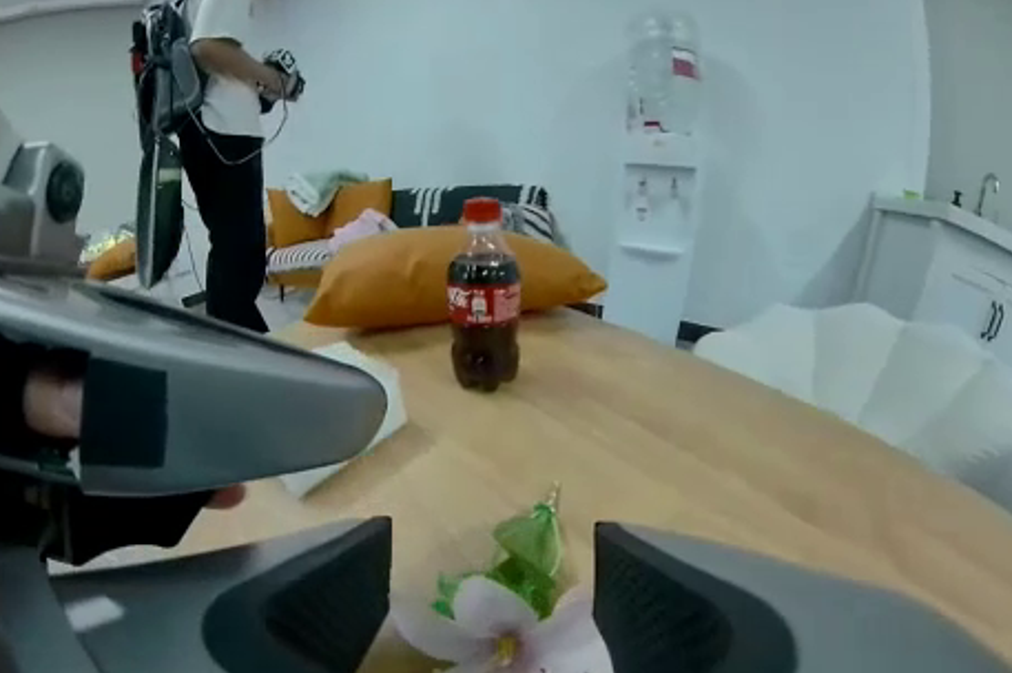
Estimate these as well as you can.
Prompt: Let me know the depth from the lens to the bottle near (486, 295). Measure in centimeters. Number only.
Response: 24.4

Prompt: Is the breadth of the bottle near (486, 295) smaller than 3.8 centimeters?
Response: no

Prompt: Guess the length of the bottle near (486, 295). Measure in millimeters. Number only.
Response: 155

